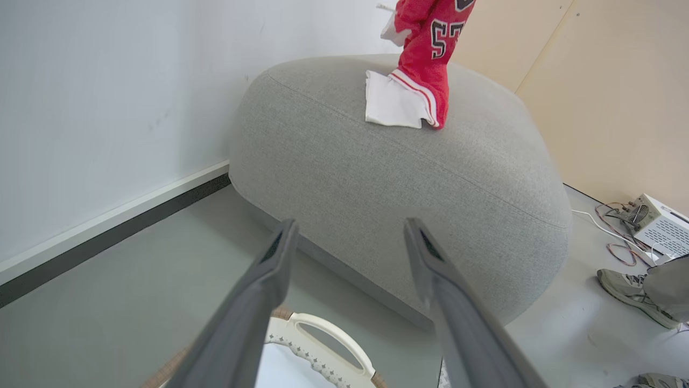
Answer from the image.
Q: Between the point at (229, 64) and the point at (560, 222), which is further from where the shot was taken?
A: Between the point at (560, 222) and the point at (229, 64), the object deeper in the scene is the point at (229, 64).
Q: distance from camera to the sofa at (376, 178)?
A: The sofa at (376, 178) is at a depth of 36.3 cm.
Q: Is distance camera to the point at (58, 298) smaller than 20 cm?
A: No.
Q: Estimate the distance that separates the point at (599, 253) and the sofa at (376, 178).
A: The sofa at (376, 178) lies at a distance from the point at (599, 253) of about 112.4 cm.
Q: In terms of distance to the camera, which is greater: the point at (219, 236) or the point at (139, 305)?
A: Ranking the point at (219, 236) and the point at (139, 305) by depth, the farther comes out as the point at (219, 236).
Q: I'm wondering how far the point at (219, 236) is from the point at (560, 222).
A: distance from the point at (560, 222) to the point at (219, 236) is roughly 58.4 cm
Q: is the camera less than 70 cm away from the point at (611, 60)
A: No.
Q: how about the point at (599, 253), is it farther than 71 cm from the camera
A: Yes.
